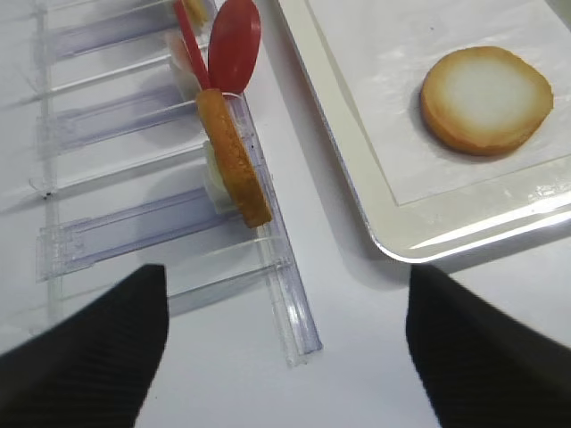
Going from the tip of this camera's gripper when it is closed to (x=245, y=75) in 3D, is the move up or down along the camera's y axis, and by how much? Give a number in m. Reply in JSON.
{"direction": "up", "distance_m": 0.119}

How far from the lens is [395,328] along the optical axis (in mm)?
295

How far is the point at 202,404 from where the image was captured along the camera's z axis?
28.5 centimetres

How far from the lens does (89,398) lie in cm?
7.7

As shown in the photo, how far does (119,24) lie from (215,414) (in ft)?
1.220

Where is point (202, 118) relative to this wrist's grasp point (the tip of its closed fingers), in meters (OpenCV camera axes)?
(-0.052, -0.073, 0.142)

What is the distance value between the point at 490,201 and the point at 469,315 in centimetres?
26.6

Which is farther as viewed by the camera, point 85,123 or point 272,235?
point 85,123

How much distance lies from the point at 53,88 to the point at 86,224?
15.2cm

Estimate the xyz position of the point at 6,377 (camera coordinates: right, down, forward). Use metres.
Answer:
(-0.042, 0.028, 0.066)

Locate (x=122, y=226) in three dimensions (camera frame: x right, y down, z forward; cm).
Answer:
(-12.9, 2.6, 34.6)

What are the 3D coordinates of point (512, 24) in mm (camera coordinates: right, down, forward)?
(203, -152, 395)

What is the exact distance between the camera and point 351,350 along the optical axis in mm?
291

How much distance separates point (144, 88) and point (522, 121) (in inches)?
12.63

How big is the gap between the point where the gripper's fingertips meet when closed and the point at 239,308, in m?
0.200

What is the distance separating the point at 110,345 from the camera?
8.6cm

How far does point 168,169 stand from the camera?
0.366 m

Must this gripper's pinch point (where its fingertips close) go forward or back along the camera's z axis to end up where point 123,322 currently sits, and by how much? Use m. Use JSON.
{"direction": "back", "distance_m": 0.029}

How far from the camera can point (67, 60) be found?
0.429 metres

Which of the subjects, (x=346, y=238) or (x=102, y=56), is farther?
(x=102, y=56)

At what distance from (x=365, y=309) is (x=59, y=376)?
25.7 centimetres

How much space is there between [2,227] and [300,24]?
1.027ft

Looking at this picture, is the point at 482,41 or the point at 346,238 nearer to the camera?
the point at 346,238

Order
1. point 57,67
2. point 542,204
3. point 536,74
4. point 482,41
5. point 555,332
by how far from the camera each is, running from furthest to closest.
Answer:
point 57,67 > point 482,41 > point 536,74 > point 542,204 > point 555,332

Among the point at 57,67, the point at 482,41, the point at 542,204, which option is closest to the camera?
the point at 542,204

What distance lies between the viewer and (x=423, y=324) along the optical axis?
10.7 centimetres

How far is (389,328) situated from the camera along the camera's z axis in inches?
11.63
